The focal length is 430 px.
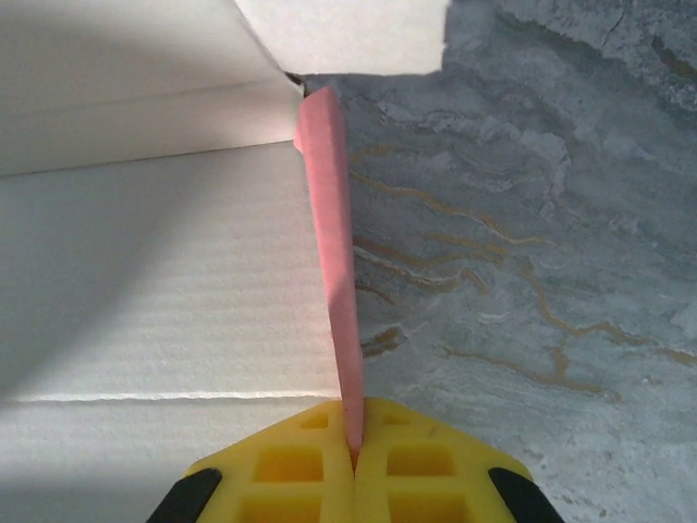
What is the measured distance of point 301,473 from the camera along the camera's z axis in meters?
0.074

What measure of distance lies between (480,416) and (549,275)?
1.68 inches

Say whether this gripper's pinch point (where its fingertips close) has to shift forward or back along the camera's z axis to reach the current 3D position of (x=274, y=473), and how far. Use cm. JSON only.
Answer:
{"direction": "back", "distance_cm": 2.0}

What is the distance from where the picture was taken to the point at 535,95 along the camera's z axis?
0.115m

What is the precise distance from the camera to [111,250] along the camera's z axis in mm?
124

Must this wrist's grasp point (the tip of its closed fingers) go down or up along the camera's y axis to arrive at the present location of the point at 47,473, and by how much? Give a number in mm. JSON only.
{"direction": "down", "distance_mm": 29}

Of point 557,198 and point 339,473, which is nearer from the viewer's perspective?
point 339,473

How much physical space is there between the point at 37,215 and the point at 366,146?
10.1cm

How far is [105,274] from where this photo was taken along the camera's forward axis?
0.124 meters

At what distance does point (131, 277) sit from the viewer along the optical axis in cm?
12.3

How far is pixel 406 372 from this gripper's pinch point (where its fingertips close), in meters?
0.029

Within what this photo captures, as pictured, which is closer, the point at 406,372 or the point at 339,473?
the point at 339,473

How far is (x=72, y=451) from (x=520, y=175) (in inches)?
6.00

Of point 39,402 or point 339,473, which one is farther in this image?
point 39,402

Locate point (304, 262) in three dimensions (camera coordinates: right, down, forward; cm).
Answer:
(-1.2, 0.0, 11.6)

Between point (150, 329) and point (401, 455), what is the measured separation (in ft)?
0.274

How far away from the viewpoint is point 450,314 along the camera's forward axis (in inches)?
4.59

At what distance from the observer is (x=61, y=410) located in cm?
12.6

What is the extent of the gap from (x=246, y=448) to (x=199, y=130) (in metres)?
0.086

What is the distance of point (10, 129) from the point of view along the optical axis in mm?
121

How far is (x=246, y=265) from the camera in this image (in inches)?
4.68

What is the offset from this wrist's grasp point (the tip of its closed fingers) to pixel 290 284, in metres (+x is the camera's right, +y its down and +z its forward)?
(-0.017, -0.029, 0.023)

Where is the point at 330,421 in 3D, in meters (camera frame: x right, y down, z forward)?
(-0.004, 0.030, 0.081)

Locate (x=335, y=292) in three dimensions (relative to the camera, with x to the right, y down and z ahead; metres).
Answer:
(-0.002, 0.005, 0.074)

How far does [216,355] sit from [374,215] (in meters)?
0.059
